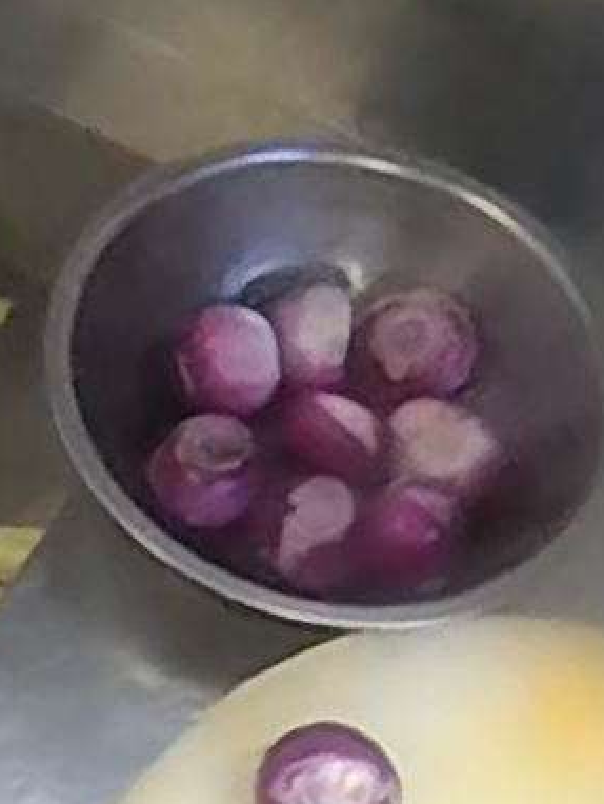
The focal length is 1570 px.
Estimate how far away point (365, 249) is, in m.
0.66
